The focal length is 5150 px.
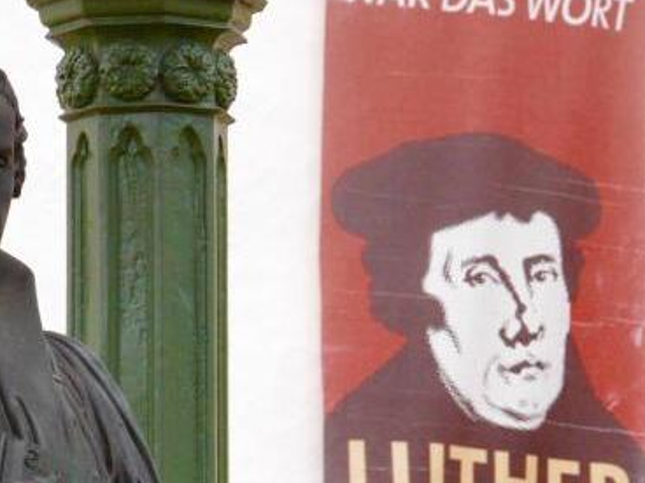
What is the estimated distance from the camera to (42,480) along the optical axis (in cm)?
1205

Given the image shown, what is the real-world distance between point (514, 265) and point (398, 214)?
57cm

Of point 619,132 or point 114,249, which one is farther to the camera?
point 619,132

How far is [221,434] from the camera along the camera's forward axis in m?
14.8

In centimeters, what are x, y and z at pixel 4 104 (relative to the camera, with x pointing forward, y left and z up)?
(1222, 75, 33)

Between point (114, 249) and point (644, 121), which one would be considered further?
point (644, 121)

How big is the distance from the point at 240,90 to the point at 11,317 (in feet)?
26.7

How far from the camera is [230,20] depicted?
48.2ft

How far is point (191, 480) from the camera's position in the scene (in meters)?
14.6

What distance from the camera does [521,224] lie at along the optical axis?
21.1m

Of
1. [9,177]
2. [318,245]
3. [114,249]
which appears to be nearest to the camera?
[9,177]

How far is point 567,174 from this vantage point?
837 inches

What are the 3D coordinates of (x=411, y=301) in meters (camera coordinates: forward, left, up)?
(20.89, -0.36, -0.25)

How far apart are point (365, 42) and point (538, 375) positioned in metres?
1.55

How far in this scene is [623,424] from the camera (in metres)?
21.3

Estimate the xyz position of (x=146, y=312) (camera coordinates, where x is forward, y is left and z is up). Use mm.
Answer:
(14535, 497, -200)

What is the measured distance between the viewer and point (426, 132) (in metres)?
20.9

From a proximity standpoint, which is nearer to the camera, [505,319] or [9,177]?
[9,177]

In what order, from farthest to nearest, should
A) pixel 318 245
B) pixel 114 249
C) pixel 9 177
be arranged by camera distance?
pixel 318 245 → pixel 114 249 → pixel 9 177

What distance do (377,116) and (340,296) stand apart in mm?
751

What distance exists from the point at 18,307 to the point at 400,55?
872cm

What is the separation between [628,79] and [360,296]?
154 centimetres

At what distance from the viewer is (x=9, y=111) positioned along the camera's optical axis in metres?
12.3
